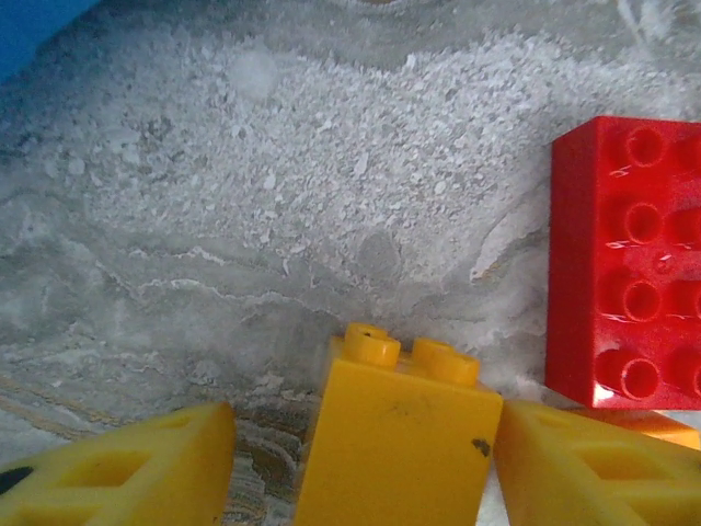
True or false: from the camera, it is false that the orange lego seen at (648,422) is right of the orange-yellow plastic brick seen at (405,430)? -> false
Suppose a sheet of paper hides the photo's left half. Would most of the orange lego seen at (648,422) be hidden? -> no
